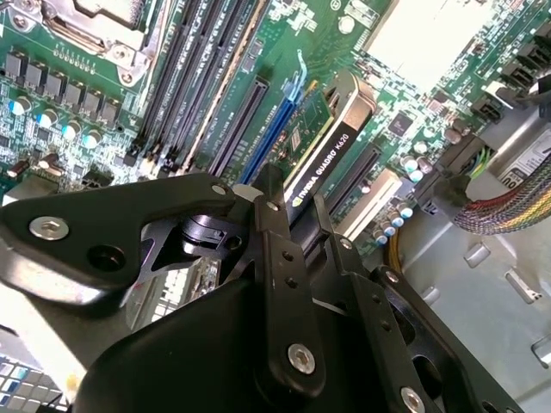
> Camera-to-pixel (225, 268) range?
4.4 inches
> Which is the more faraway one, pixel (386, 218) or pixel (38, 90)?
pixel (386, 218)
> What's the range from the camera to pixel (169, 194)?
3.7 inches
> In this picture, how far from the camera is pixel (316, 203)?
5.5 inches
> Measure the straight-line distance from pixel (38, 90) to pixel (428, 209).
9.6 inches
